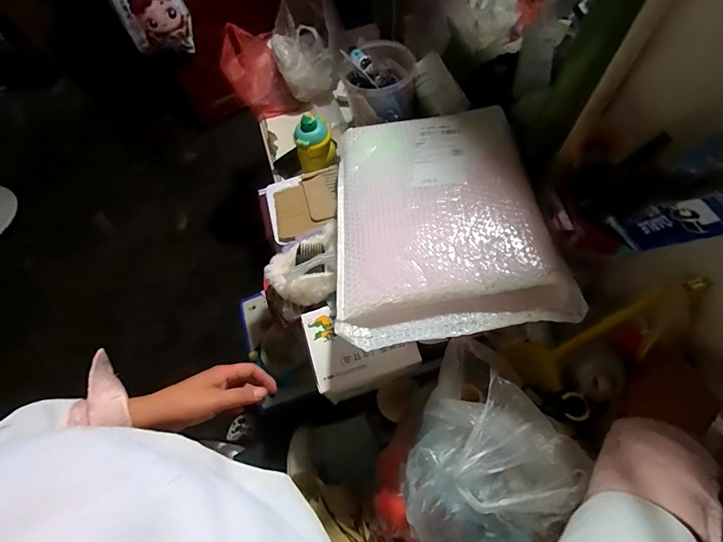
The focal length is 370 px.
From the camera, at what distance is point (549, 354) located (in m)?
0.52

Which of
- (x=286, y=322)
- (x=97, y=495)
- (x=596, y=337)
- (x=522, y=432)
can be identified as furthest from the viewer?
(x=286, y=322)

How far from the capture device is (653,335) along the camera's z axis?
1.398ft

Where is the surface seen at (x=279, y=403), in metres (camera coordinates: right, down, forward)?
(-0.210, 0.340, 0.944)

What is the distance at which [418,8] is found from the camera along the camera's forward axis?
104.7 cm

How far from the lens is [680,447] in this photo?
0.31m

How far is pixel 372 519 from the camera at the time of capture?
0.55 meters

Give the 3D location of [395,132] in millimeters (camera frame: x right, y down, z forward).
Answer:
(52, -215, 569)

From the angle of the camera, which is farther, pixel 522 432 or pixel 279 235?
pixel 279 235

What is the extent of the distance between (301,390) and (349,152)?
2.060 feet

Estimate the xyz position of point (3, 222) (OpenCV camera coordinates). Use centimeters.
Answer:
(-188.2, -25.6, 193.1)

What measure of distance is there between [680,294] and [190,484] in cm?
51.5

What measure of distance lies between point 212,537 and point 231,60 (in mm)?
991

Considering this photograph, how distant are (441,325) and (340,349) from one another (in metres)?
0.19

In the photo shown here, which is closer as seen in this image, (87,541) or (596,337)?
(87,541)

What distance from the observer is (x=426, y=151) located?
0.52m

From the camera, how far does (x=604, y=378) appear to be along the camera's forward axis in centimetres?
40.5

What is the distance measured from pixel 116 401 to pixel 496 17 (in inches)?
44.05

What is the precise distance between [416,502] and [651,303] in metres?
0.35

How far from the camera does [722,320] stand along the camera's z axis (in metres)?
0.39

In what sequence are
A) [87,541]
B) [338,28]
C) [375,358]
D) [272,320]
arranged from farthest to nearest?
[338,28] → [272,320] → [375,358] → [87,541]

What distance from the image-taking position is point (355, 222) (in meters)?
0.51

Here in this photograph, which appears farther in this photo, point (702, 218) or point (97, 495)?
point (702, 218)
